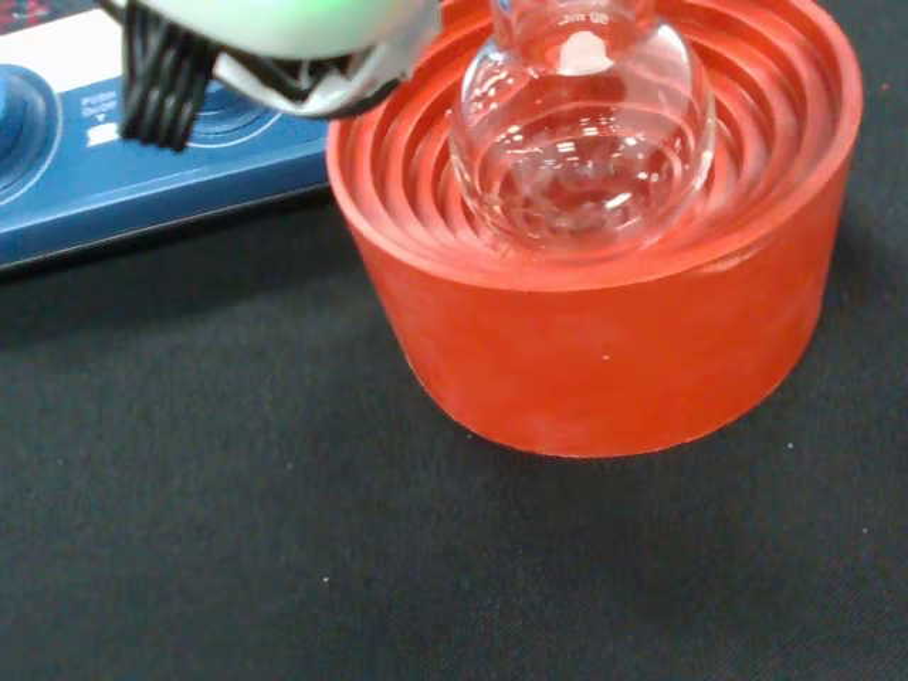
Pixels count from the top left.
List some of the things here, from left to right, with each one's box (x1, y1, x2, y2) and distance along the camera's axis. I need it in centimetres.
1. red flask stand: [328, 0, 863, 458]; 14.1 cm
2. clear glass flask: [450, 0, 716, 260]; 15.5 cm

